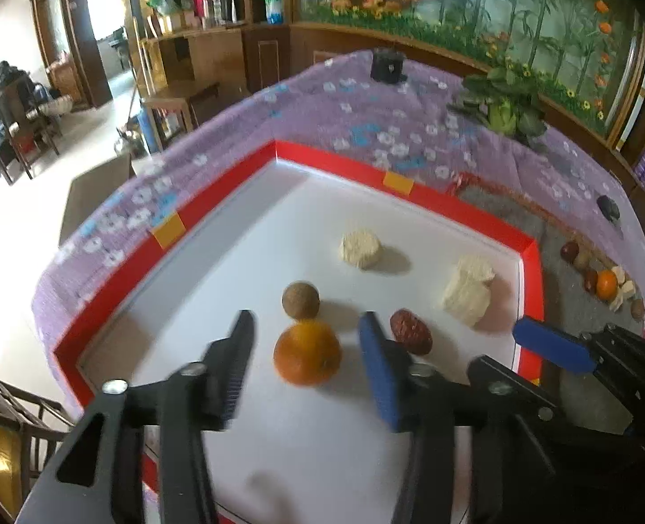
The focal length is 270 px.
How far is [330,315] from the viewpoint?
16.1 centimetres

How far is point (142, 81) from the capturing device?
4.484ft

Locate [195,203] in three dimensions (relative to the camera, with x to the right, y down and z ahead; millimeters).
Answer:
(-95, -44, 186)

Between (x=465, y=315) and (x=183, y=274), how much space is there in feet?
0.610

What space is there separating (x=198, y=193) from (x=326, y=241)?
103mm

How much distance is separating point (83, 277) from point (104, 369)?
0.091m

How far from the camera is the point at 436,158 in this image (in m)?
0.288

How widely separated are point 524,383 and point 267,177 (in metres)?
0.241

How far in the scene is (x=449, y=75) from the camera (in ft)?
1.678

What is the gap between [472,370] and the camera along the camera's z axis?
0.352 ft

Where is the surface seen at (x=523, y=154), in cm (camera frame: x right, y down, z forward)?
(31.9, -16.3, 32.1)

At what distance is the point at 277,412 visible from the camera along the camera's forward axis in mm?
126

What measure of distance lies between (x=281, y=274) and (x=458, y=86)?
1.974 feet

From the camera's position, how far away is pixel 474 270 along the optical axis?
0.169 metres

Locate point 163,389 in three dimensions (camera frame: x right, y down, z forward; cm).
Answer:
(-4.5, 3.7, 6.3)

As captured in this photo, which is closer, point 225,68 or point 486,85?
point 486,85

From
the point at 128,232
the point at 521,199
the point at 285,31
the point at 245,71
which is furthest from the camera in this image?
the point at 245,71

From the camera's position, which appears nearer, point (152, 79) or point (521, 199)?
point (521, 199)

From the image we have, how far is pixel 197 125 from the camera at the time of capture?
1.114 meters

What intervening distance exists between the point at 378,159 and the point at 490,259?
154 millimetres

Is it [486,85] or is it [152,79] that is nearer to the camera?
[486,85]

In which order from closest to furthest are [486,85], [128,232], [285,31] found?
1. [128,232]
2. [486,85]
3. [285,31]

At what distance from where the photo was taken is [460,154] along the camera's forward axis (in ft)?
0.983
